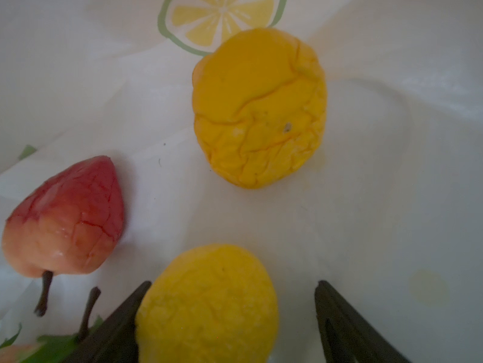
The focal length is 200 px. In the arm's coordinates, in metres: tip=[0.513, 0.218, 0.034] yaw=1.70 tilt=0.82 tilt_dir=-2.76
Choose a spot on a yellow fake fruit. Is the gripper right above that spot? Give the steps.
Yellow fake fruit: pixel (187, 314)
Going straight down, the gripper lands at: (232, 292)
Gap right in the picture ~ -0.007 m
Gap up in the picture ~ -0.002 m
Picture right, in the arm's axes = (cos(yaw), sin(yaw)) = (cos(1.70), sin(1.70)) = (-0.129, 0.992)
Picture up, in the arm's axes = (-sin(yaw), cos(yaw)) = (-0.992, -0.129)
Move = gap right * picture right + gap up * picture up = -0.007 * (-0.129, 0.992) + (-0.002) * (-0.992, -0.129) = (0.003, -0.007) m
New position = tip + move = (0.513, 0.218) + (0.003, -0.007) = (0.516, 0.211) m
Distance to move = sqrt(0.003**2 + (-0.007)**2) = 0.008 m
Lined up (within 0.02 m)? 0.008 < 0.02, so yes
